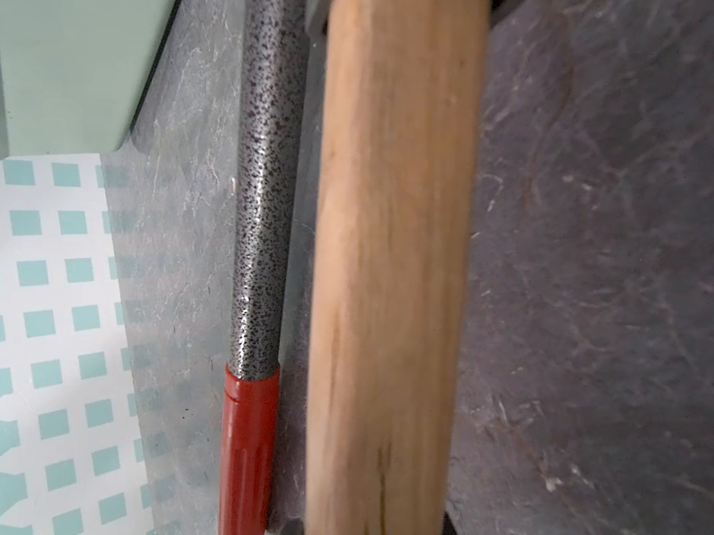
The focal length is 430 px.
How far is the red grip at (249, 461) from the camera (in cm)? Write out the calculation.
Physical size ≈ 2.4 cm
Edges: (221, 460), (271, 463)
Size in pixels = √((271 - 221)² + (463 - 460)²) = 50 px
Distance = focal length · physical size / size in pixels = 430 · 2.4 / 50 = 20.6 cm
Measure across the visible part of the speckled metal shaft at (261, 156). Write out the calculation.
Physical size ≈ 2.1 cm
Edges: (238, 155), (297, 158)
Size in pixels = √((297 - 238)² + (158 - 155)²) = 59 px
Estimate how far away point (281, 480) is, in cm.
22.9
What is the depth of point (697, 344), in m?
0.079
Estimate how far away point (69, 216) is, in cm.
57.3
